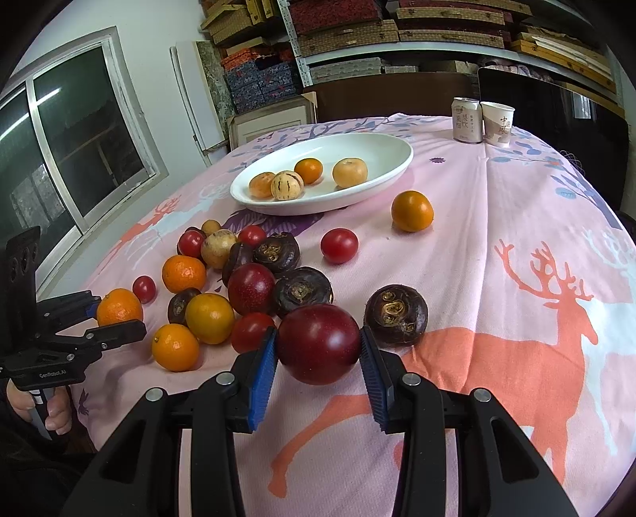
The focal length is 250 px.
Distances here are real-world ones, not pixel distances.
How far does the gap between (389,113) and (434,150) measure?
35.51 inches

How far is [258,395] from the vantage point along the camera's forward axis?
0.249ft

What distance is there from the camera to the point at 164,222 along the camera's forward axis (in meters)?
0.377

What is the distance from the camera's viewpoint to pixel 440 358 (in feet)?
0.398

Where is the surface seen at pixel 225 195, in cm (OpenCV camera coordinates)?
(-16.4, -13.1, 39.1)

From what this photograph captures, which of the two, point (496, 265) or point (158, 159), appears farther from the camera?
point (158, 159)

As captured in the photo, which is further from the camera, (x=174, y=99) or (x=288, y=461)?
(x=174, y=99)

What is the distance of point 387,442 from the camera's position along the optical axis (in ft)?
0.312

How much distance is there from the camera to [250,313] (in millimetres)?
161

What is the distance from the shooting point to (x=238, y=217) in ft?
1.036

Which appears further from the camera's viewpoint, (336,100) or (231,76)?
(231,76)

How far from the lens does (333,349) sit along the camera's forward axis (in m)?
0.098

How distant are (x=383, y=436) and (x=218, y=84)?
1.906m

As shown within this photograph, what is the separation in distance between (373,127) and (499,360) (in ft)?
1.868

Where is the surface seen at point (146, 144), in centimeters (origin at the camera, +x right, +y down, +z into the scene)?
(-102.2, -74.8, 102.9)

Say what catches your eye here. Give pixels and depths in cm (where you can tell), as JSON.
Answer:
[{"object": "white plate", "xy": [382, 185], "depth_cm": 23.5}, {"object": "dark brown water chestnut", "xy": [395, 315]}, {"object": "tabletop", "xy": [516, 246], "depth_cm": 16.1}, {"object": "dark red plum", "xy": [318, 342], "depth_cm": 9.8}]

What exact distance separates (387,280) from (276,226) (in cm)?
14.8

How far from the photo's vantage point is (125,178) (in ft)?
3.302
